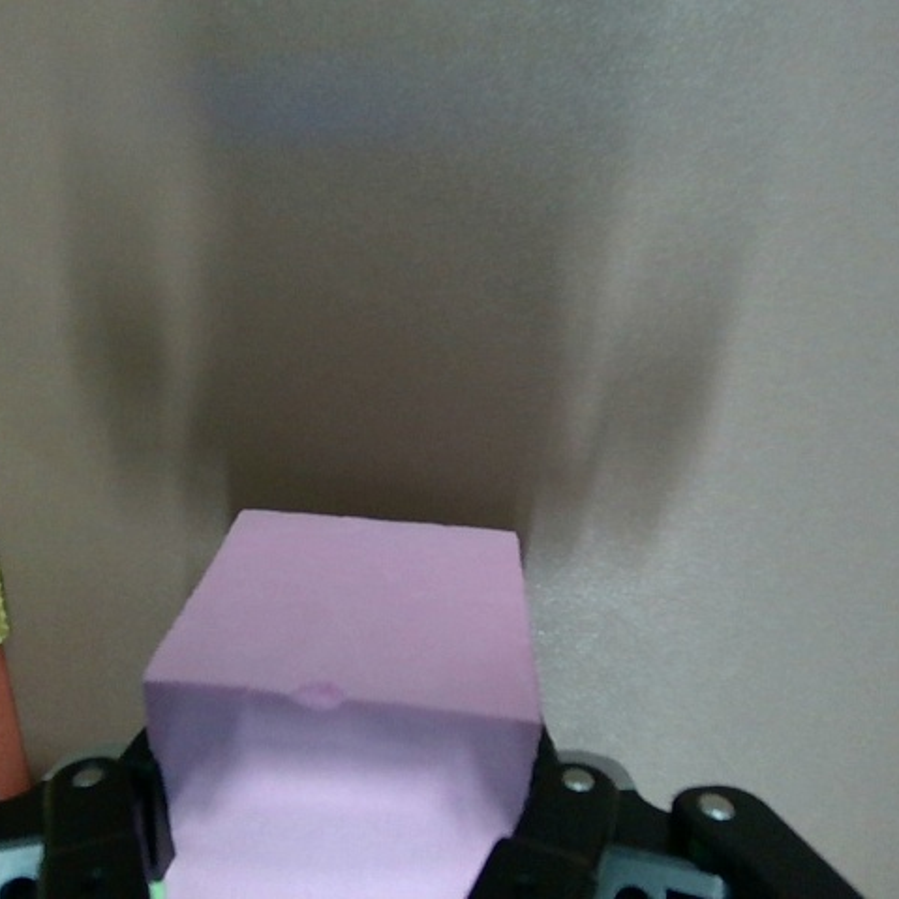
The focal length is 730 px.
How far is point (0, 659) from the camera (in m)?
0.206
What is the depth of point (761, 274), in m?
0.147
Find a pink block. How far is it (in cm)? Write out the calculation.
Location: (344, 712)
Edge pixels: (147, 704), (539, 704)
Size in pixels = 539 - 147 = 392 px
True size ≈ 6.1 cm
Distance = focal length * true size / size in pixels = 730 * 6.1 / 392 = 11.4 cm
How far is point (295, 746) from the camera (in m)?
0.113
